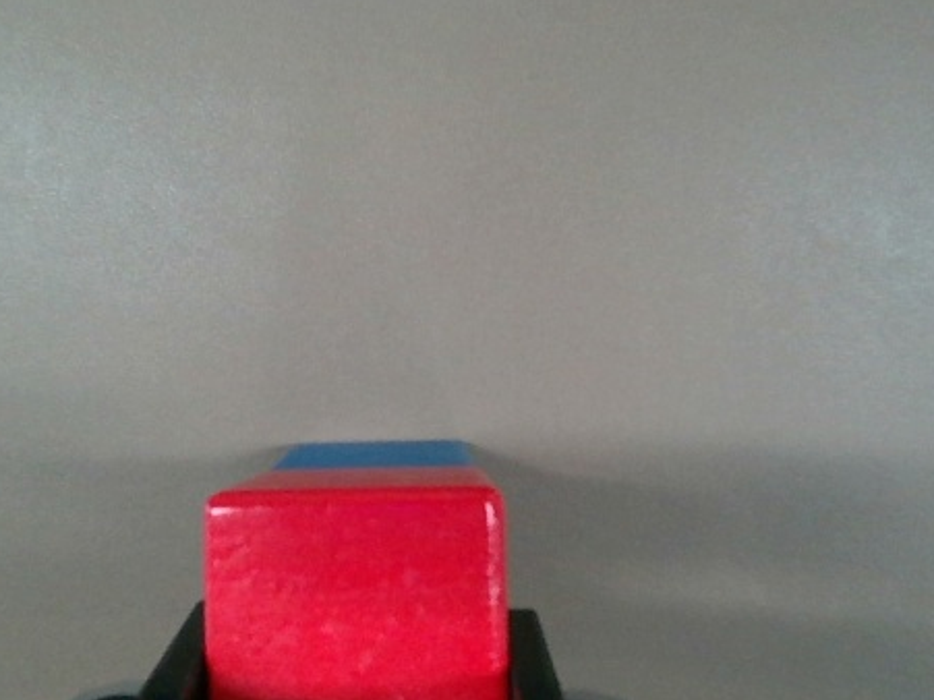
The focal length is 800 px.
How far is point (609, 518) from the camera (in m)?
0.234
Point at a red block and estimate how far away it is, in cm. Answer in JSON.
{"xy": [353, 582], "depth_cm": 13.3}
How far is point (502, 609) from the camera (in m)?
0.133
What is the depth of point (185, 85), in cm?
22.9
